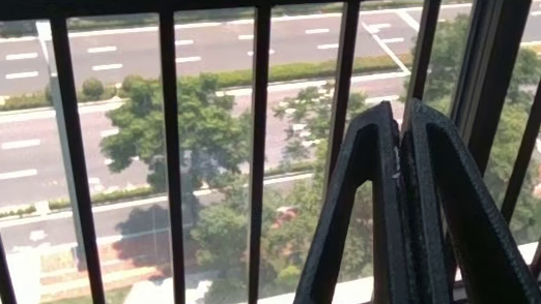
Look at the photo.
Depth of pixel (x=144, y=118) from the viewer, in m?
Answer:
0.985 m
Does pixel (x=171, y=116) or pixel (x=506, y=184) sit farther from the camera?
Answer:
pixel (x=506, y=184)
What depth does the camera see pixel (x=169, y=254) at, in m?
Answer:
1.162 m
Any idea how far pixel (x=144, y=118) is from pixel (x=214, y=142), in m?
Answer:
0.109 m
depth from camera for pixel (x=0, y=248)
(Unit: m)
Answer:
1.057 m
